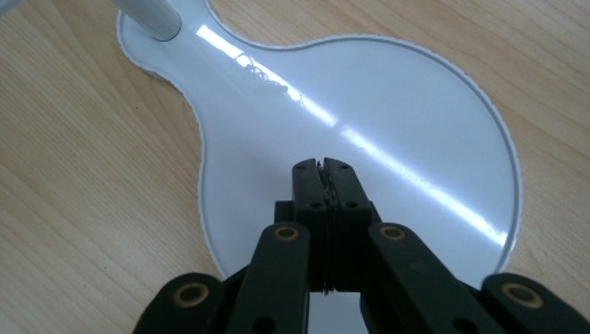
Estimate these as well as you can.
the spot at pixel x=36, y=249 depth estimate (inches) = 8
shallower of the spot at pixel x=221, y=272 and the spot at pixel x=82, y=277 = spot at pixel x=221, y=272
the spot at pixel x=42, y=227 depth from viewpoint (inches) = 8
depth at the spot at pixel x=148, y=297 (inches) = 7
